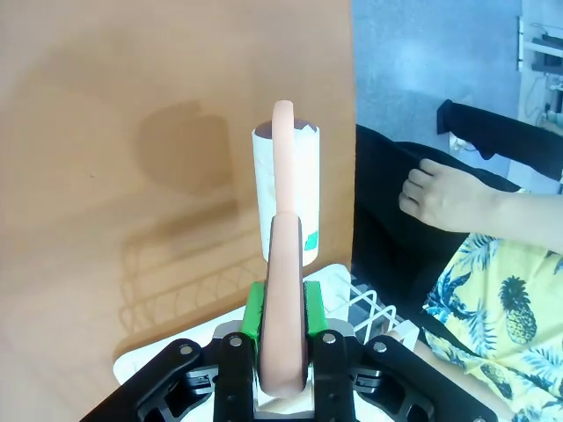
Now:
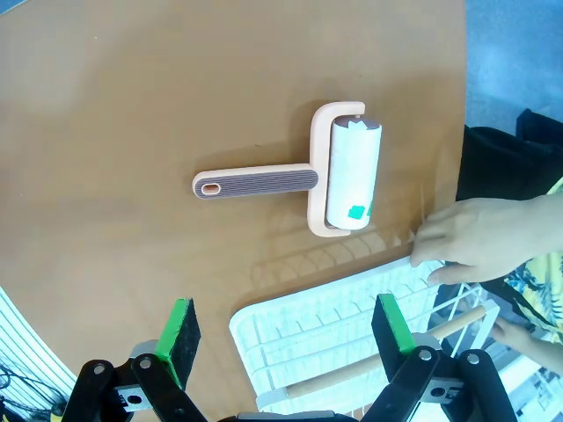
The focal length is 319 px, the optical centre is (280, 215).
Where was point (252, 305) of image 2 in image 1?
[130, 351]
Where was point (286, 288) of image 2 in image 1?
[165, 330]
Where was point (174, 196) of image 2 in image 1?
[18, 244]
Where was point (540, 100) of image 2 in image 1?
[461, 90]
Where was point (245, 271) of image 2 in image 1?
[114, 316]
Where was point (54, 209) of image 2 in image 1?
out of view
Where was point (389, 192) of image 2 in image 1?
hidden
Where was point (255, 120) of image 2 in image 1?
[85, 148]
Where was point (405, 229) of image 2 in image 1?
hidden
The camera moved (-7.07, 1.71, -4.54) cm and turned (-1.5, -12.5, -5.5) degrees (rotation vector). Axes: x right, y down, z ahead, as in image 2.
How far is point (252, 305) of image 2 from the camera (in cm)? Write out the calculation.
Same point in image 1: (130, 351)
Lens distortion: too large to triangulate
Depth: about 37.4 cm
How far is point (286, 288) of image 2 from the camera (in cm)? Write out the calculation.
Same point in image 1: (165, 330)
Lens distortion: too large to triangulate
Depth: about 38.5 cm
